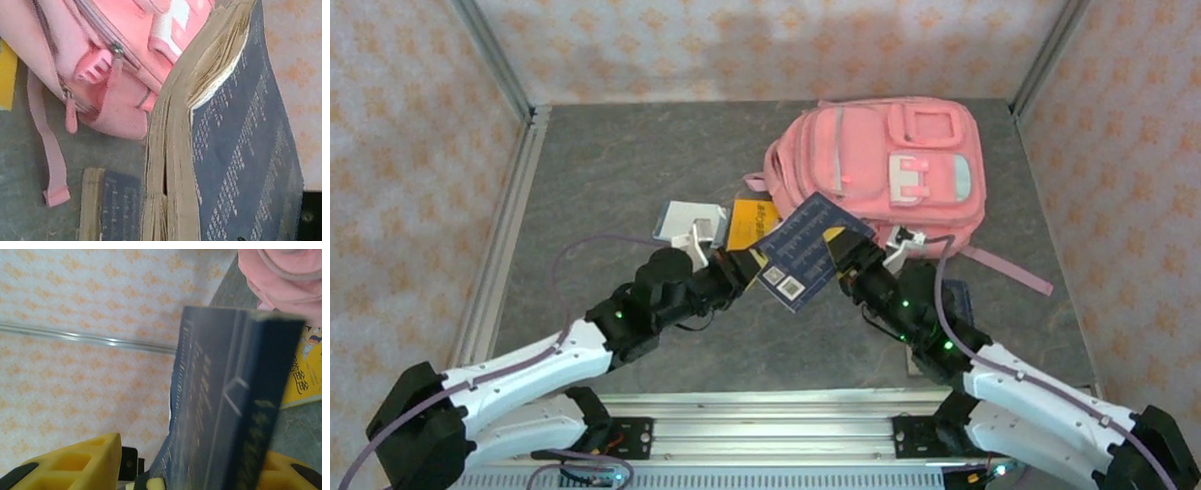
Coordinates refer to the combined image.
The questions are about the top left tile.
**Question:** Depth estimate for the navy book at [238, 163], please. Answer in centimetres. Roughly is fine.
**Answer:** 14 centimetres

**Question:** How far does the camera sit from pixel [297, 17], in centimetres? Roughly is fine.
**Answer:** 74 centimetres

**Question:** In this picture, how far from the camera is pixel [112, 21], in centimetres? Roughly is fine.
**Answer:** 33 centimetres

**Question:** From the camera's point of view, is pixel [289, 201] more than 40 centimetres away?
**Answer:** no

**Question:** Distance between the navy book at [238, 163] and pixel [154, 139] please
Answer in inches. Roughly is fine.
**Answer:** 3 inches

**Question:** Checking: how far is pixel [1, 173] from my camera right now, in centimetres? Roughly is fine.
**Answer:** 31 centimetres

